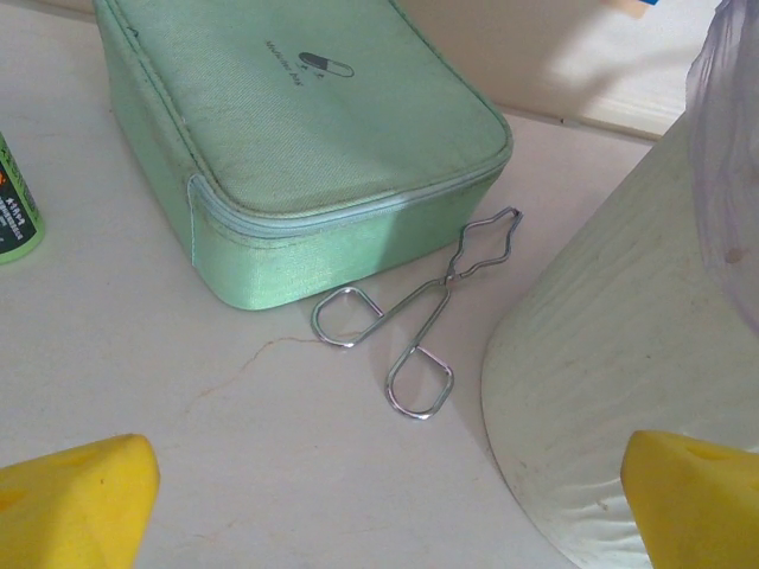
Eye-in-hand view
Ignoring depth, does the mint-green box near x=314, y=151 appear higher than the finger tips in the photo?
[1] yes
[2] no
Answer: 1
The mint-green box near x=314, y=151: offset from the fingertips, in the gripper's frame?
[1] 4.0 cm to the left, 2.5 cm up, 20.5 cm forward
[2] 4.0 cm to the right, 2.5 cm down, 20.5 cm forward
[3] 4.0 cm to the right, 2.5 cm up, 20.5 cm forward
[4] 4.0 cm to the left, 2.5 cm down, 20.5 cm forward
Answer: 1
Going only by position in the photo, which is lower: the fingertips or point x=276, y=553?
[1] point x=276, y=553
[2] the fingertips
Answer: 1
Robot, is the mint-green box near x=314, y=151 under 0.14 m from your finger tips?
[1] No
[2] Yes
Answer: 1
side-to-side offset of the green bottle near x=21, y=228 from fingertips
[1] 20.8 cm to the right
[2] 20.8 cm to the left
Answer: 2
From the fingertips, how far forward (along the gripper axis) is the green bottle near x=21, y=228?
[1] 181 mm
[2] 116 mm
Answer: 1
